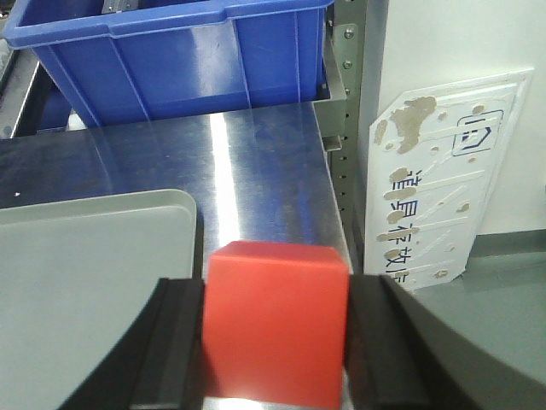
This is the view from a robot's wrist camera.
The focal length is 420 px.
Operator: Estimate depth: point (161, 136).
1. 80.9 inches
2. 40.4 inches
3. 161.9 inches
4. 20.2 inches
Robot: 4. 20.2 inches
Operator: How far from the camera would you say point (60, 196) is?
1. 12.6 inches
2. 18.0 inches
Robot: 2. 18.0 inches
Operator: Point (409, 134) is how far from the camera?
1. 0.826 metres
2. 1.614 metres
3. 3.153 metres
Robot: 1. 0.826 metres
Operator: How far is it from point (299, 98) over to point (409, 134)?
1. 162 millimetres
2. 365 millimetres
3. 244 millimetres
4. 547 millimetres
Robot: 2. 365 millimetres
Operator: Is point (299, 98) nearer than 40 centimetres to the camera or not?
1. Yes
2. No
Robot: 2. No
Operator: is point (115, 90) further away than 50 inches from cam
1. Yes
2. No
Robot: 2. No
